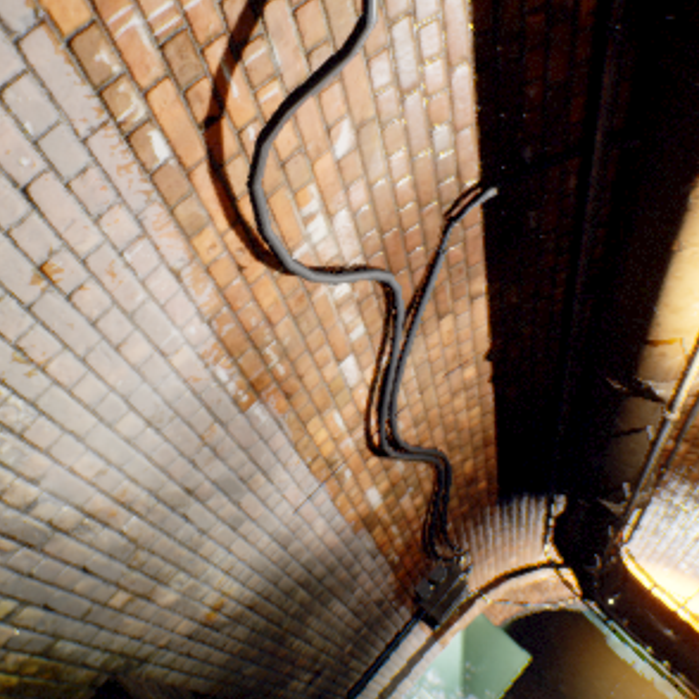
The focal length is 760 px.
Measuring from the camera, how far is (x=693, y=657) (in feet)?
24.8

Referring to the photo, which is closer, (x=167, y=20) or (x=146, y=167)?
(x=167, y=20)

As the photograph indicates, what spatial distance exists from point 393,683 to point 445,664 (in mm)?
1858

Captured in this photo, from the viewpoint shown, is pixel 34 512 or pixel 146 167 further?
pixel 34 512

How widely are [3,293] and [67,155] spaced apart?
40 centimetres

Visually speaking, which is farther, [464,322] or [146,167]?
[464,322]

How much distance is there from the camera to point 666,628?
301 inches

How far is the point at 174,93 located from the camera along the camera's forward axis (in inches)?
71.5

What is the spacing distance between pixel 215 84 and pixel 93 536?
1.78m

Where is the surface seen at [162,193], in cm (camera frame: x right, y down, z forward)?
(-52, -43, 201)

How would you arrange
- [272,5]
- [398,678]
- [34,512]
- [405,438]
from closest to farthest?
[272,5]
[34,512]
[405,438]
[398,678]

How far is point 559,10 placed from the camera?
240cm

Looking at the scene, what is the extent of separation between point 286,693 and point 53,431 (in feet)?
15.4

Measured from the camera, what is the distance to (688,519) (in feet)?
25.6

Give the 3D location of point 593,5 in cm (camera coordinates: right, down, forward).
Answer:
(79, -113, 243)

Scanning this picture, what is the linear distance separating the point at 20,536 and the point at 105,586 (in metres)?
0.72

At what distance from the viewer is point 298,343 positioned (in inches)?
121

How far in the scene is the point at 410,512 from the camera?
5.76 metres

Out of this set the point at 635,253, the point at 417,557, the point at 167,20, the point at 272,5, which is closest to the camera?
the point at 167,20

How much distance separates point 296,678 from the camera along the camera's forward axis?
6308 mm

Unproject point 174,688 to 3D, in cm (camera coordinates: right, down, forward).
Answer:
(-98, 181, 437)

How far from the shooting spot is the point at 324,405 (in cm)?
361

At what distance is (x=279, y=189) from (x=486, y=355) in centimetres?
236
